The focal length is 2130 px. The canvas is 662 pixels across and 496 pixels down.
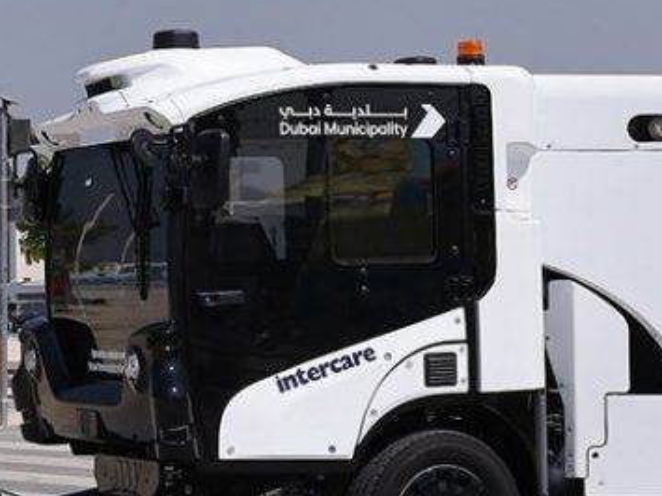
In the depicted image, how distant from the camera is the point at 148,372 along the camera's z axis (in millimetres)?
9398

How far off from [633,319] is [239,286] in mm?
2130

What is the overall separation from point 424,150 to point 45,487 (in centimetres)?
758

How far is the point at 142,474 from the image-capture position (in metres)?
9.87

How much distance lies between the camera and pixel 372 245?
31.9ft

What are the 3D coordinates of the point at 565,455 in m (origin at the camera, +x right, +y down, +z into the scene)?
(1.14, 1.01, 10.40)

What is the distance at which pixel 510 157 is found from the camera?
33.1 ft

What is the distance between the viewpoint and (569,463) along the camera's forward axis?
10.4 m

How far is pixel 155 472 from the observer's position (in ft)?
31.9

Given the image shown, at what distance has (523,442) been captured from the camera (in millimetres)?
10205

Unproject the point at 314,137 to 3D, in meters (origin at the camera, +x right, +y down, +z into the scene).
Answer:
(-0.08, -0.50, 9.58)

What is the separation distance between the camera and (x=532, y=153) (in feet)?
33.4

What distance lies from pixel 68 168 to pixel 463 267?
2.07m

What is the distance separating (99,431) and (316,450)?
1123mm

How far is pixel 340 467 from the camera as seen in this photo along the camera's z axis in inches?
380

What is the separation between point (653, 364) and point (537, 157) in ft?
3.87

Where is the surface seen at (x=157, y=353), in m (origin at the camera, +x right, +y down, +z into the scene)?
(-0.76, 0.47, 9.36)

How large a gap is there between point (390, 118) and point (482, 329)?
107cm
